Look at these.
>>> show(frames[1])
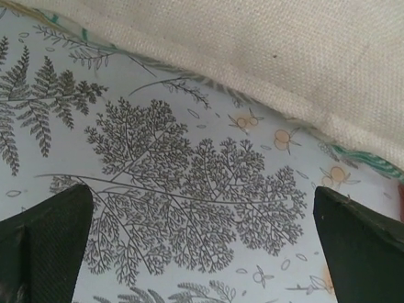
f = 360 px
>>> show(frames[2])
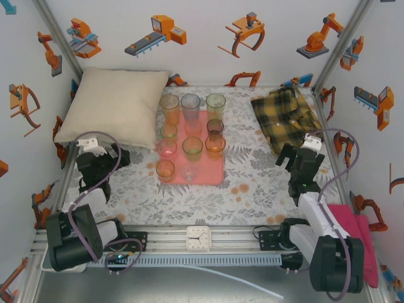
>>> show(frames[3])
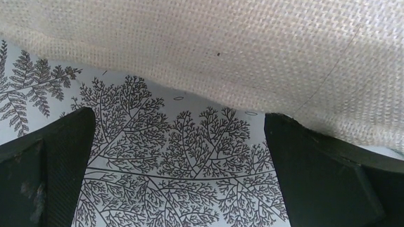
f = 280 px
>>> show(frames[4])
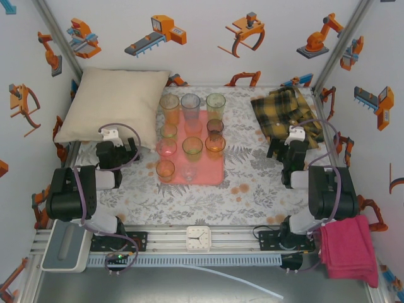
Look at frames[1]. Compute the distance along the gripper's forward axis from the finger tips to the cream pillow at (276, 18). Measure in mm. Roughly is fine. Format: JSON {"value_mm": 47}
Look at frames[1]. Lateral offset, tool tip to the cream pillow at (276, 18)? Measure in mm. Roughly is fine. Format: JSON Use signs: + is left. {"left_mm": -28}
